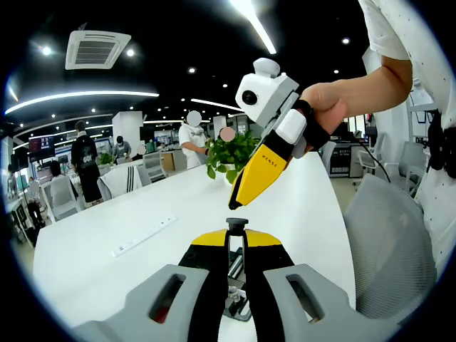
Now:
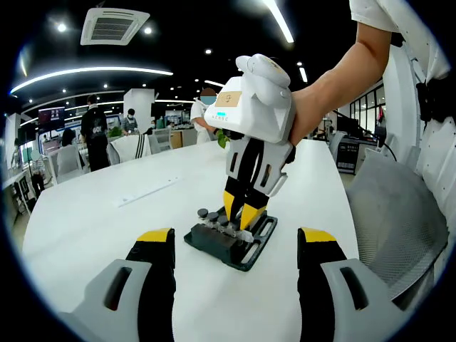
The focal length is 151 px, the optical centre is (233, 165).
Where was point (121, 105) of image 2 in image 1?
[110, 128]
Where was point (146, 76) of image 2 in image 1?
[132, 99]
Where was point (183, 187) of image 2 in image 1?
[177, 231]
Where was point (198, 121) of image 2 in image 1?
[187, 146]
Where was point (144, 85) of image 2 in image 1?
[131, 107]
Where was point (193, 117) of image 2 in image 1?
[182, 142]
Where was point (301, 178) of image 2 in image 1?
[297, 207]
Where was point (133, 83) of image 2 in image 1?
[120, 106]
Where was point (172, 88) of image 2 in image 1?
[159, 109]
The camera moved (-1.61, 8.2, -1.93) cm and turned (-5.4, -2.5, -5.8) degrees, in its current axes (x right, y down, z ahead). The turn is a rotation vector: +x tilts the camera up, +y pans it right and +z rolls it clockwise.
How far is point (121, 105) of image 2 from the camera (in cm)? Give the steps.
Same point in image 1: (110, 128)
Lens distortion: too large to triangulate
Estimated depth ≈ 499.1 cm
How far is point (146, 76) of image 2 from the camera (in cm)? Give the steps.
Same point in image 1: (132, 99)
Lens distortion: too large to triangulate
Estimated depth ≈ 380.5 cm
